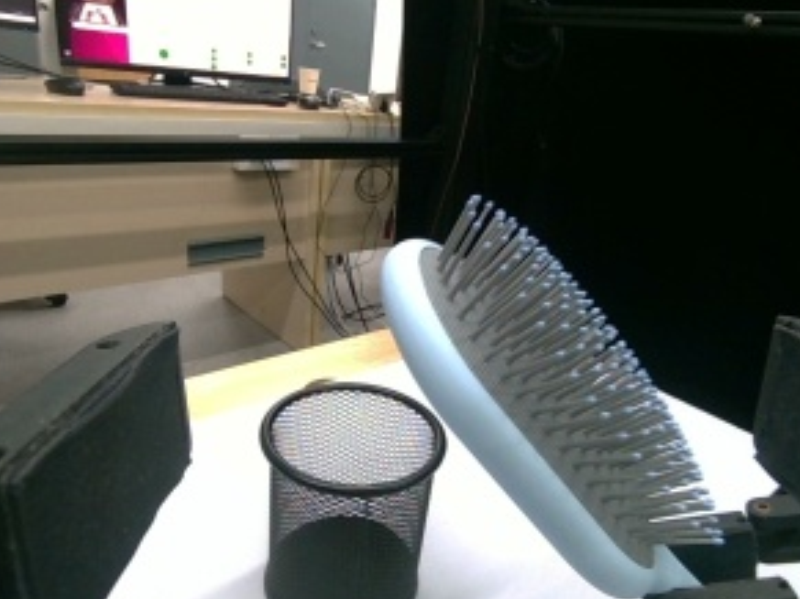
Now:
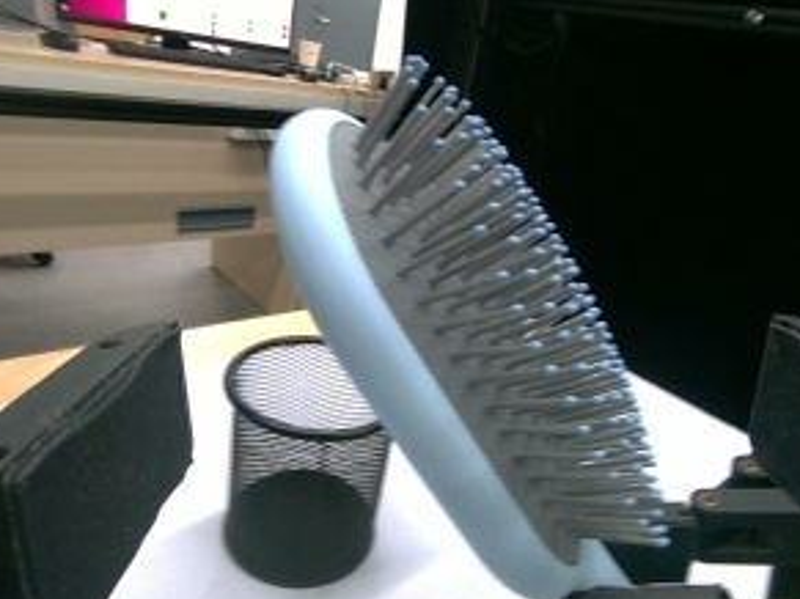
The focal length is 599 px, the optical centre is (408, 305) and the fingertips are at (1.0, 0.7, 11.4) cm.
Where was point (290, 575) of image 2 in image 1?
out of view
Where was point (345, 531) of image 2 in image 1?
[389, 578]
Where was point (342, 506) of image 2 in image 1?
[384, 552]
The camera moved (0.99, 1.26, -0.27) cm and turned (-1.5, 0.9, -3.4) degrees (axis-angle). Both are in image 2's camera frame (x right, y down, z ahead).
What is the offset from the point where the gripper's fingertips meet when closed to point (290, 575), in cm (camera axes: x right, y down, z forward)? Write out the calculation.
In image 1: out of view, so can't triangulate
Depth by eye: about 29.2 cm
Right of the camera = (x - centre x) * depth / focal length = (290 - 408) * 29.2 / 599 = -5.8 cm
Down from the camera = (y - centre y) * depth / focal length = (575 - 305) * 29.2 / 599 = 13.2 cm
From the fingertips = (right, down, depth) - fingertips = (-5.8, 13.2, 29.2) - (1.0, 0.7, 11.4) = (-6.8, 12.5, 17.8) cm
Would closing now pinch that exact spot? no
